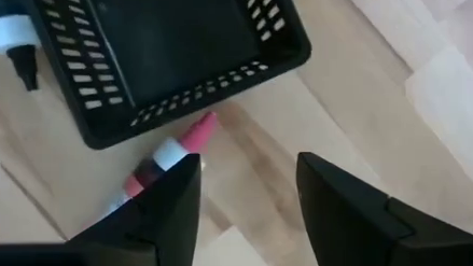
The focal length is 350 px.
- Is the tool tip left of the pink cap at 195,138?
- no
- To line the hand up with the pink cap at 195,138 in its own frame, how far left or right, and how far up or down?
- left by 1.0 inches; down by 1.0 inches
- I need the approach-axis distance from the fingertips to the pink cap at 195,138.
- 3.2 inches
